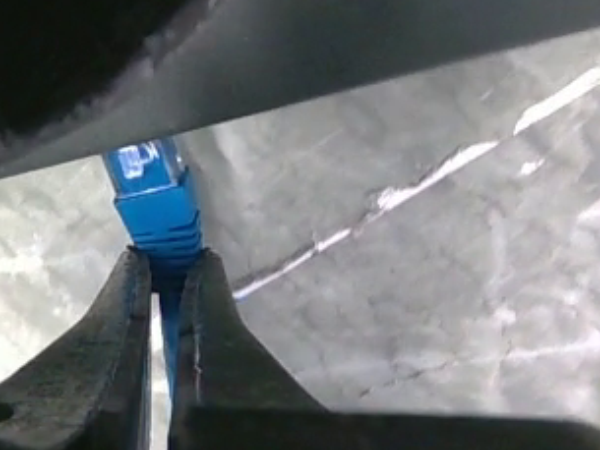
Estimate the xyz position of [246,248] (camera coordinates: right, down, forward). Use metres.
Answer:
(-0.011, 0.005, 0.156)

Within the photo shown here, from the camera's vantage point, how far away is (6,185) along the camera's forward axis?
0.497 feet

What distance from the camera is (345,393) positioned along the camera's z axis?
0.559 feet

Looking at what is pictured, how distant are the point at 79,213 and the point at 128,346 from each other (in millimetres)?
64

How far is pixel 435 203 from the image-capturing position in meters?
0.15

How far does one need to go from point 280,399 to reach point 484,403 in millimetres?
99

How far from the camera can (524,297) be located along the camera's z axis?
0.16 m

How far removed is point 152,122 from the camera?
12.6 centimetres

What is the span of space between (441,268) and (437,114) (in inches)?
1.24

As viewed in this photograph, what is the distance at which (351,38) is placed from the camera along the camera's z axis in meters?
0.12

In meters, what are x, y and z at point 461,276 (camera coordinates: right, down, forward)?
(0.031, 0.010, 0.156)

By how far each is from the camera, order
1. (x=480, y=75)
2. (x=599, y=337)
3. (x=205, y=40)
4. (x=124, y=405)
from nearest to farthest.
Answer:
(x=124, y=405)
(x=205, y=40)
(x=480, y=75)
(x=599, y=337)

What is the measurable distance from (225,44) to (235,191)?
0.04 m

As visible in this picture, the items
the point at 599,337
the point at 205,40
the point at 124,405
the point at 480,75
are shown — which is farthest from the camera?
the point at 599,337

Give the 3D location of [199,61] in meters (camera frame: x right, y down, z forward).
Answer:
(-0.016, -0.025, 0.118)

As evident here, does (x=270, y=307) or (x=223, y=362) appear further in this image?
(x=270, y=307)

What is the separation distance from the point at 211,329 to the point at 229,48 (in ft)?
0.14

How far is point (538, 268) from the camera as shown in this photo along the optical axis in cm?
15.5

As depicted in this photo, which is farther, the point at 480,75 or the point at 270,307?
the point at 270,307

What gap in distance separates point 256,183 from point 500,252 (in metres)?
0.05

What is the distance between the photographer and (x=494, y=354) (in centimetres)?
16.4

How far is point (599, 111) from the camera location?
14.1 cm

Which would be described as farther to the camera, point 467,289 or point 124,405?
point 467,289
